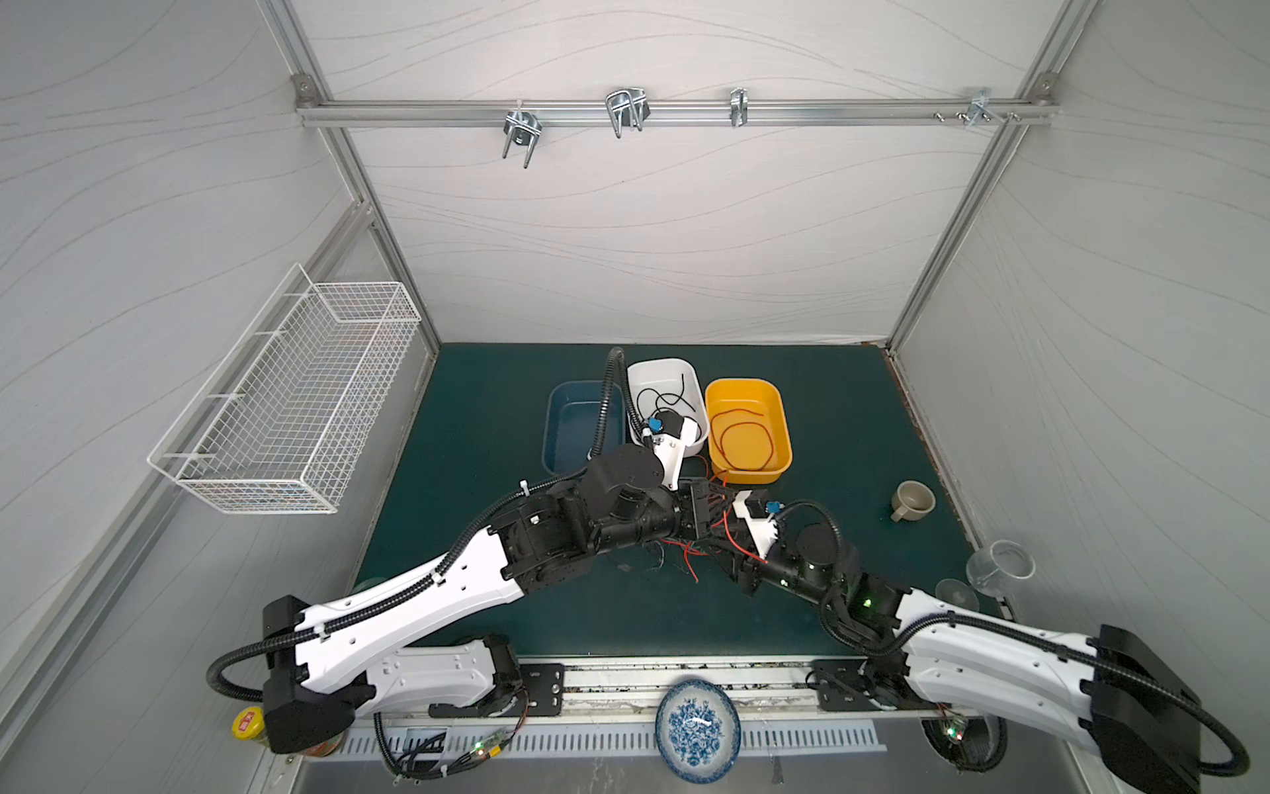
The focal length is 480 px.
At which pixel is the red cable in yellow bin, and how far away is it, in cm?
(719, 441), 105.0 cm
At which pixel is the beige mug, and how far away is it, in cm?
(911, 500), 95.5 cm
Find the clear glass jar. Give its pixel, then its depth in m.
(986, 573), 0.722 m
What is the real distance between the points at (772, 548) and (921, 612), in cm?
19.3
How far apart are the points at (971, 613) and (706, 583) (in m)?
0.417
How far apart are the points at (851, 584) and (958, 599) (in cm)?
37.7
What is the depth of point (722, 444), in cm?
104.3
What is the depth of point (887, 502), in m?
0.959
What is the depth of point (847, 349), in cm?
126.2
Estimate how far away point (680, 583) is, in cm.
86.0
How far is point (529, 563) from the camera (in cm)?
44.0
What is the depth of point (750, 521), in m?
0.679
